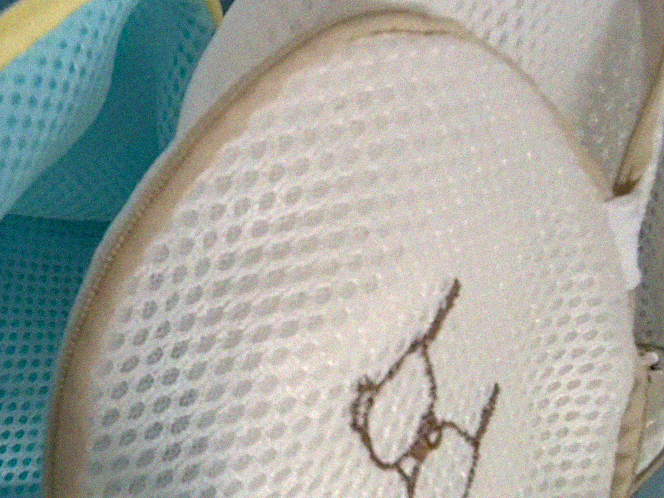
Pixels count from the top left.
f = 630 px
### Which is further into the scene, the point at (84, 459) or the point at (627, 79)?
I think the point at (627, 79).

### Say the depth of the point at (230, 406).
It's 110 millimetres away.

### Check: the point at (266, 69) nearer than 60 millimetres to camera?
No

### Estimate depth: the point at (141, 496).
Roughly 99 millimetres.

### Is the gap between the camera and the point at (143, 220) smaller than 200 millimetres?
Yes

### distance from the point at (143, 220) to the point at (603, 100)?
Just about 123 millimetres.

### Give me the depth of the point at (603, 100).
Estimated at 182 millimetres.

